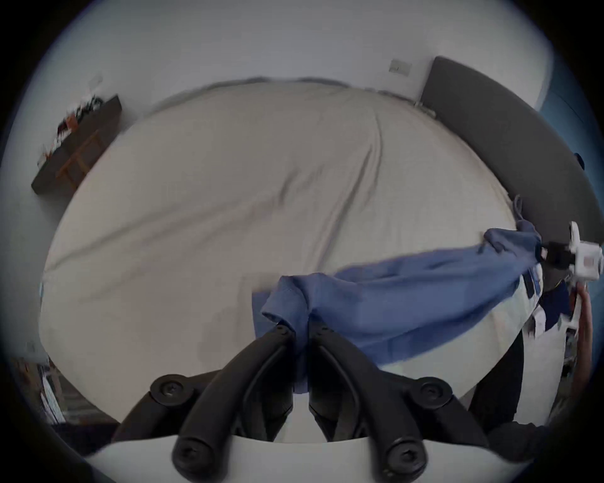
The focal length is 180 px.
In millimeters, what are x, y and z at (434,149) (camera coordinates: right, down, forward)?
(453, -320, 453)

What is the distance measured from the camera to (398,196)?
1.013 ft

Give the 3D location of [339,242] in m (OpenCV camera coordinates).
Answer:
(0.052, 0.001, 0.248)

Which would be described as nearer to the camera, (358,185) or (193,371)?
(193,371)

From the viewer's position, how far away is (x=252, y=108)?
0.473m

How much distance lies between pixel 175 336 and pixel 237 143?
15.54 inches

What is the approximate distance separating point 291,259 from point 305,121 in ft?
1.361

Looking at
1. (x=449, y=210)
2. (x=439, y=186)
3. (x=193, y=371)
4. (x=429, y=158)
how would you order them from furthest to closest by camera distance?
1. (x=429, y=158)
2. (x=439, y=186)
3. (x=449, y=210)
4. (x=193, y=371)

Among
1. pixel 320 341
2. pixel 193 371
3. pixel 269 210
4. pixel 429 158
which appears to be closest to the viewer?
pixel 320 341

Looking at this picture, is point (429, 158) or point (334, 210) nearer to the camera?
point (334, 210)

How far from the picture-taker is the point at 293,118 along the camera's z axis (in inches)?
17.22

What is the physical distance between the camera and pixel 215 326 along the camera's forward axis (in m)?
0.181

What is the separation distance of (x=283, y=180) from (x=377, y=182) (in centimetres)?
18.3

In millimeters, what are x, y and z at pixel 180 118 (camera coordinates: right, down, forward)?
(-462, -468, 465)

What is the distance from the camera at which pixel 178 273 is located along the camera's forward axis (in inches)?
8.11

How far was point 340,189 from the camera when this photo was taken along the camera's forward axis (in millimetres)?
300

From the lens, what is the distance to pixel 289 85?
0.663 meters

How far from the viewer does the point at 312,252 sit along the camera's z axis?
23.7 cm

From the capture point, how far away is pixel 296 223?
0.258m

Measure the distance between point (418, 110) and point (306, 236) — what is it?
112.4 centimetres

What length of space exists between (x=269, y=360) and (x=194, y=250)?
0.214 meters

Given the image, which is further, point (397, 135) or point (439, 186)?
point (397, 135)

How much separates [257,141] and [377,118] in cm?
45.1
